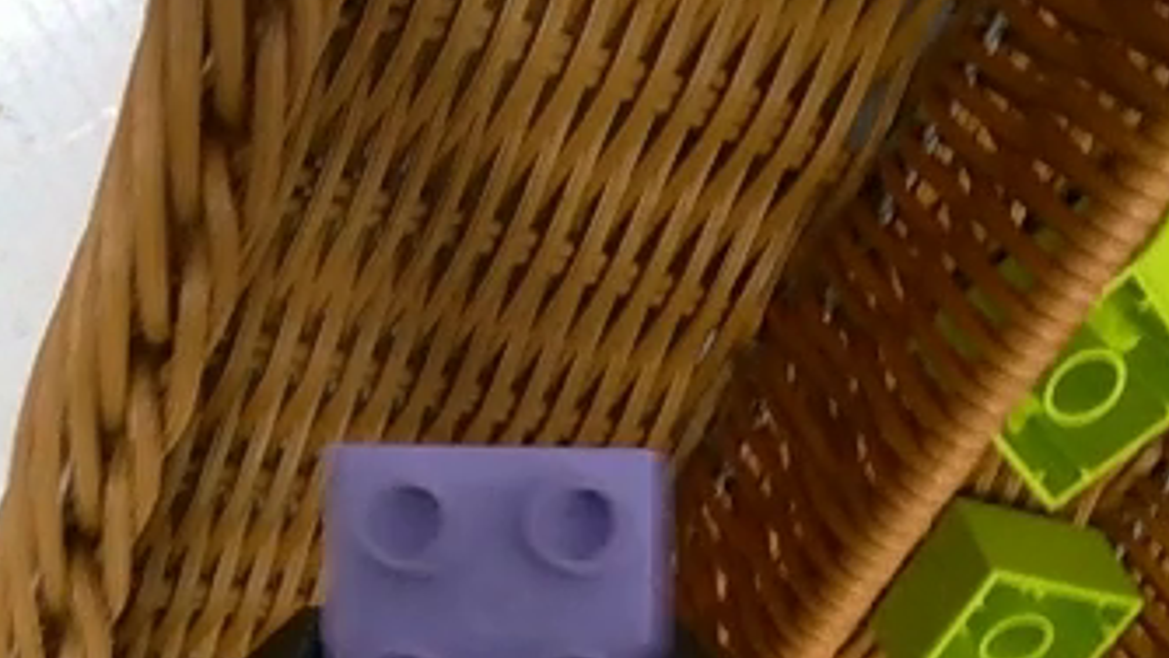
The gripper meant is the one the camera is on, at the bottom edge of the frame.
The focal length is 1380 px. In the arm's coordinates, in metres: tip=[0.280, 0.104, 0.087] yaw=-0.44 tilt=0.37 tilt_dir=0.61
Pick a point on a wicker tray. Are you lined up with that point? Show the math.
Wicker tray: at (183, 253)
Going straight down, the gripper lands at: (490, 633)
Error right in the image: about -0.029 m
Error up in the image: about 0.038 m
Image right, in the arm's axes = (cos(yaw), sin(yaw)) = (cos(-0.44), sin(-0.44)) = (0.905, -0.426)
Image up, in the arm's axes = (-sin(yaw), cos(yaw)) = (0.426, 0.905)
Move = error right * image right + error up * image up = -0.029 * (0.905, -0.426) + 0.038 * (0.426, 0.905) = (-0.010, 0.047) m
New position = tip + move = (0.280, 0.104) + (-0.010, 0.047) = (0.270, 0.151) m
Distance to move = sqrt((-0.010)^2 + 0.047^2) = 0.048 m
Lined up (within 0.02 m)? 0.048 >= 0.02, so no
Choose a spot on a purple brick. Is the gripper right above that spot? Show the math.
Purple brick: at (498, 586)
Going straight down, the gripper lands at: (490, 633)
Error right in the image: about 0.000 m
Error up in the image: about 0.013 m
Image right, in the arm's axes = (cos(yaw), sin(yaw)) = (cos(-0.44), sin(-0.44)) = (0.905, -0.426)
Image up, in the arm's axes = (-sin(yaw), cos(yaw)) = (0.426, 0.905)
Move = error right * image right + error up * image up = 0.000 * (0.905, -0.426) + 0.013 * (0.426, 0.905) = (0.006, 0.012) m
New position = tip + move = (0.280, 0.104) + (0.006, 0.012) = (0.286, 0.116) m
Distance to move = sqrt(0.006^2 + 0.012^2) = 0.013 m
Lined up (within 0.02 m)? 0.013 < 0.02, so yes
